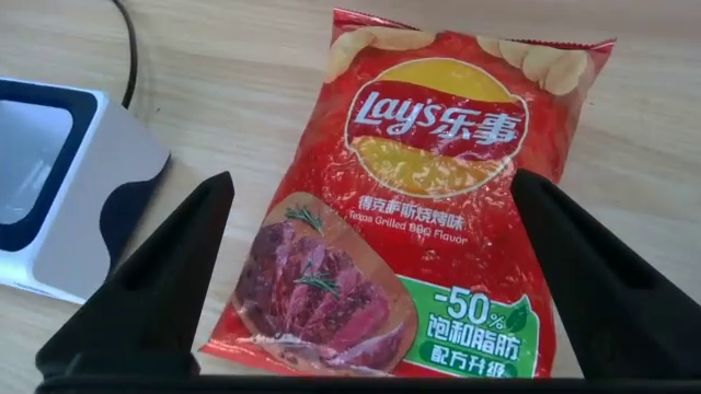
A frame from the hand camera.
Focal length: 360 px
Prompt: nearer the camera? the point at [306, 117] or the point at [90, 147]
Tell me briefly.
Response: The point at [90, 147] is closest.

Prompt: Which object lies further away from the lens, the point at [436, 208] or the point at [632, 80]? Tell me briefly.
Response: Farther: the point at [632, 80]

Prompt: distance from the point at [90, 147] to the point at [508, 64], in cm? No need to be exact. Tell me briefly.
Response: About 22 cm.

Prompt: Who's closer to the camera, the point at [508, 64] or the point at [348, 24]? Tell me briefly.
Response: The point at [508, 64] is closer to the camera.

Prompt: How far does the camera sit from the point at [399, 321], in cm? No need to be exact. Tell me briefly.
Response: 15 cm.

